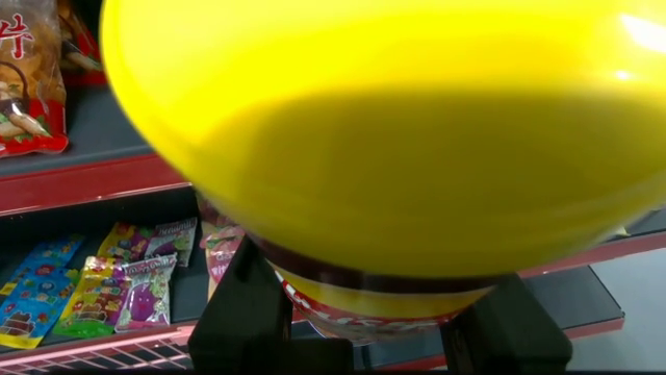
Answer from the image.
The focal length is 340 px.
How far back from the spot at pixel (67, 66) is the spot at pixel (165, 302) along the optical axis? 20.9 centimeters.
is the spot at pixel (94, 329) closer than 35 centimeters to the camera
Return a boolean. False
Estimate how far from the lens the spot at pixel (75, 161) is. 34.1 centimeters.
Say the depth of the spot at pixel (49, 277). 72.1 centimeters.
